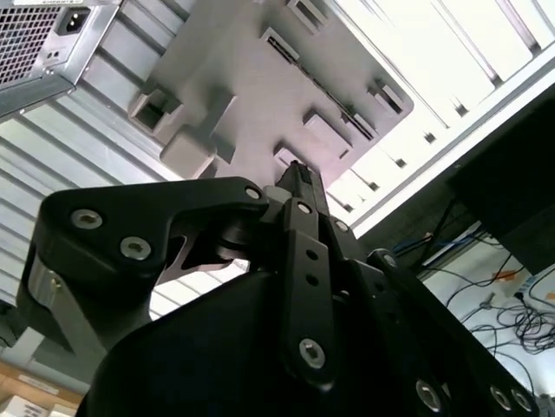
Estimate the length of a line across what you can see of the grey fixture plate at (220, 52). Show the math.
True size ≈ 21.7 cm
Edges: (179, 32), (365, 152)
Size in pixels = √((365 − 179)² + (152 − 32)²) = 221 px
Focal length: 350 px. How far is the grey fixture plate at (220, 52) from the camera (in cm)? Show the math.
Distance = focal length × true size ÷ size in pixels = 350 × 21.7 ÷ 221 = 34.4 cm
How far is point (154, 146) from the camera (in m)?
0.379
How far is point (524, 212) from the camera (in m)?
0.962
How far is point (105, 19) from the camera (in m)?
0.305
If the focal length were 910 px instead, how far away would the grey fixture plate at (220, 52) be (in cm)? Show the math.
Distance = focal length × true size ÷ size in pixels = 910 × 21.7 ÷ 221 = 89.4 cm
